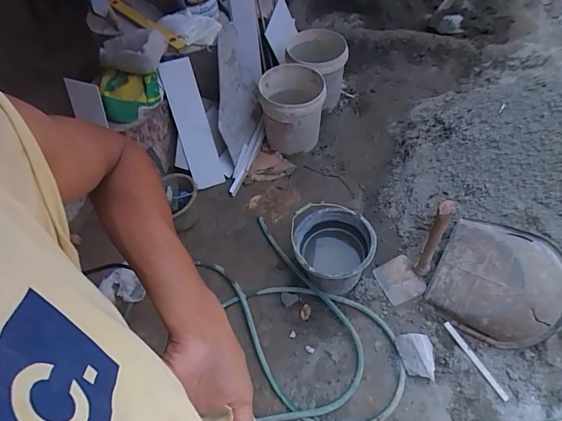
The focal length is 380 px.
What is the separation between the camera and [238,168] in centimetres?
181.6

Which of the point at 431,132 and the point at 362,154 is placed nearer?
the point at 431,132

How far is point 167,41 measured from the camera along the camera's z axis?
1.549m

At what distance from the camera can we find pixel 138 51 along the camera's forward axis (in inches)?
55.98

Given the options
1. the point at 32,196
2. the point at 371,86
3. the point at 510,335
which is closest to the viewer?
the point at 32,196

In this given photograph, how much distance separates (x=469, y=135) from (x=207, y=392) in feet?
4.855

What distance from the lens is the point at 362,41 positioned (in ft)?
7.089

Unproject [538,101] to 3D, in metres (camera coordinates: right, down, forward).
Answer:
(0.939, -0.399, 1.371)

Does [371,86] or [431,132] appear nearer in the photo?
[431,132]

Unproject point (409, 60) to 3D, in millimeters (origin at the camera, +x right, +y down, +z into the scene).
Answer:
(716, -836, 2085)

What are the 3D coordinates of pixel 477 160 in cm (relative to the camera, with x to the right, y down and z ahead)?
(75.5, -19.4, 144.5)

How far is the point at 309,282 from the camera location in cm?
148.0

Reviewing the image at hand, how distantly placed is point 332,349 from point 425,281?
1.496 ft

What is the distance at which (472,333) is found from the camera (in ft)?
4.320

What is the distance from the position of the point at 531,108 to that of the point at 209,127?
1.306 m

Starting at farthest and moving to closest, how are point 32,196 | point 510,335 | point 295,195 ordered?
point 295,195
point 510,335
point 32,196

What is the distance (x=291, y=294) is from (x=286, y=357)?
0.232 m

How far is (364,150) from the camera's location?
1.853 metres

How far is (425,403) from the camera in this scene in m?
1.258

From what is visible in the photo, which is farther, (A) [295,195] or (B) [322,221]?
(A) [295,195]

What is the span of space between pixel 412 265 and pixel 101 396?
138.9 centimetres

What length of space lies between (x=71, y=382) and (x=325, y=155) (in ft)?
5.686

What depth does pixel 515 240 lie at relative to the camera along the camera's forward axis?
1256 millimetres
